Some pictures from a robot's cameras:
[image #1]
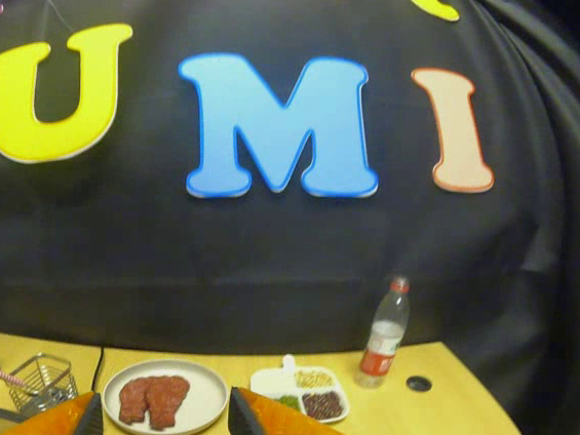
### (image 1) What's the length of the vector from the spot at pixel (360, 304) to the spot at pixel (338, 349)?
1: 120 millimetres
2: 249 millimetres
1

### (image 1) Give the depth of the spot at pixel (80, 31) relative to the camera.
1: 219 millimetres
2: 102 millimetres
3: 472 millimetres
3

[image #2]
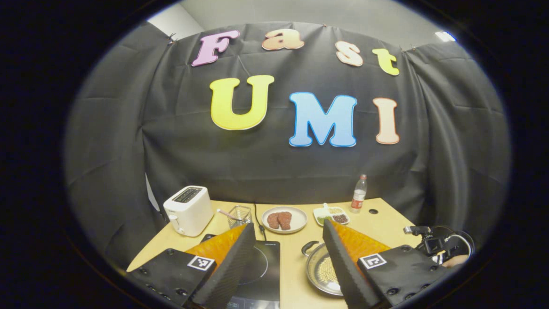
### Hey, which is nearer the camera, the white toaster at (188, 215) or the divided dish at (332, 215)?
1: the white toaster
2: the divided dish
1

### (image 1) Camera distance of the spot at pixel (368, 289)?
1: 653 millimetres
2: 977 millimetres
1

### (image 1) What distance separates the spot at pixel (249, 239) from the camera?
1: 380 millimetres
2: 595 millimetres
2

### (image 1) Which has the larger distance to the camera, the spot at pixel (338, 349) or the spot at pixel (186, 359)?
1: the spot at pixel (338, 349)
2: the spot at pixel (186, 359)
1

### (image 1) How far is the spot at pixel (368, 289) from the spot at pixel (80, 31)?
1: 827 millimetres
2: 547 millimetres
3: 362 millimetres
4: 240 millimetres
1

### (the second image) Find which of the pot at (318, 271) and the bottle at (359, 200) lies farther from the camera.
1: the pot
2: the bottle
2

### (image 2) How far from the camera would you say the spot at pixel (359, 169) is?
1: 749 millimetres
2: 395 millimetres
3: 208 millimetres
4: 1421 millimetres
1

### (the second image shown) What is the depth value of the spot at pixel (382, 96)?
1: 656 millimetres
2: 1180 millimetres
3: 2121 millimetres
1

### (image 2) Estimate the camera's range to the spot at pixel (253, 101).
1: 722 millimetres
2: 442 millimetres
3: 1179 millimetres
1

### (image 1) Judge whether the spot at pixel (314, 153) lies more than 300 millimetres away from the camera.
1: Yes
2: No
1

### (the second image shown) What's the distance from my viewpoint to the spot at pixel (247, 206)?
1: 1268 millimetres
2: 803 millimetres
2

